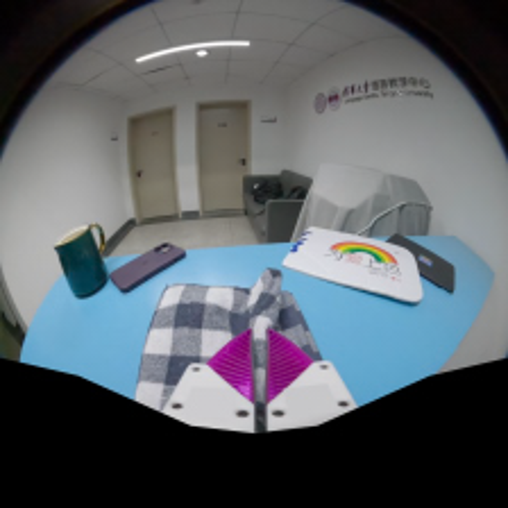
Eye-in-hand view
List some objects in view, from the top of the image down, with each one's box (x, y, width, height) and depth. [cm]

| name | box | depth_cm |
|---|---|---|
| beige door | [200, 104, 49, 109] | 304.1 |
| beige door | [132, 111, 45, 109] | 317.7 |
| gray fabric cover | [293, 163, 138, 77] | 79.8 |
| gray sofa | [243, 170, 70, 73] | 173.9 |
| black bag | [252, 179, 31, 25] | 266.7 |
| black bag | [286, 186, 20, 14] | 218.4 |
| white rainbow notebook | [283, 227, 139, 77] | 38.3 |
| purple smartphone | [111, 243, 75, 50] | 32.9 |

